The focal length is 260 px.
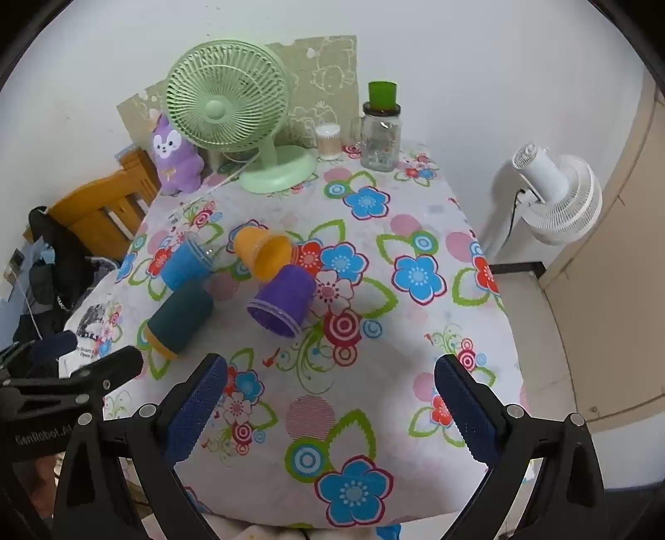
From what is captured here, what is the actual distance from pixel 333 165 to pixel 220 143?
9.96 inches

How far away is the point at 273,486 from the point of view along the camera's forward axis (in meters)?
0.224

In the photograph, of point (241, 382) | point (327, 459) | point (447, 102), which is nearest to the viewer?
point (327, 459)

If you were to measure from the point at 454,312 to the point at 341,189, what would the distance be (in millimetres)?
306

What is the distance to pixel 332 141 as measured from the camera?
1.610ft

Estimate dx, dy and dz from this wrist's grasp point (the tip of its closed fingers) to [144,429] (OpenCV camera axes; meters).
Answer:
(-0.059, 0.009, -0.075)

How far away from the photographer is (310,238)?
41.0cm

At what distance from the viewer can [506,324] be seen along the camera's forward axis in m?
0.301

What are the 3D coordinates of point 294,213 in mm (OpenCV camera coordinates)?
(-64, -127, 444)

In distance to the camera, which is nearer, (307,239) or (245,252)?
(245,252)

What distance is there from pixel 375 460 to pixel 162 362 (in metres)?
0.326

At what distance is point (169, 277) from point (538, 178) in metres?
0.805

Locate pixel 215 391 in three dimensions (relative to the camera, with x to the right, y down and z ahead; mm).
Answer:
(-50, 47, 98)

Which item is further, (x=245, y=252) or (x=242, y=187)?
(x=242, y=187)

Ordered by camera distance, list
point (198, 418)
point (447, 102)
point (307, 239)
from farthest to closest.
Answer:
point (447, 102) → point (307, 239) → point (198, 418)

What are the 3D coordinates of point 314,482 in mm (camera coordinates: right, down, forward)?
(-18, 224, 225)

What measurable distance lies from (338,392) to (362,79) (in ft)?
1.973

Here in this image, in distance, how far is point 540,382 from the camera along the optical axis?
85.1 centimetres

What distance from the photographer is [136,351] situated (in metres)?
0.118

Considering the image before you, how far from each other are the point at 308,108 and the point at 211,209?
12.55 inches

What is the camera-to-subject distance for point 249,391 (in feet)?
0.948

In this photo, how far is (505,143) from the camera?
1.747 ft

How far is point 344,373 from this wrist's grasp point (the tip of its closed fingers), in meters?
0.179

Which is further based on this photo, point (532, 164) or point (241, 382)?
point (532, 164)

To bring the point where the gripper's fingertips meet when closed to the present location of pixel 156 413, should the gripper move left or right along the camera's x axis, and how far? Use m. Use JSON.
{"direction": "left", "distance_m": 0.060}

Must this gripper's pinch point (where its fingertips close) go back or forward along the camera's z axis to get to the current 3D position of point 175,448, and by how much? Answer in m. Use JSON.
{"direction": "back", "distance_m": 0.070}

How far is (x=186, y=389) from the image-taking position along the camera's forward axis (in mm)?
80
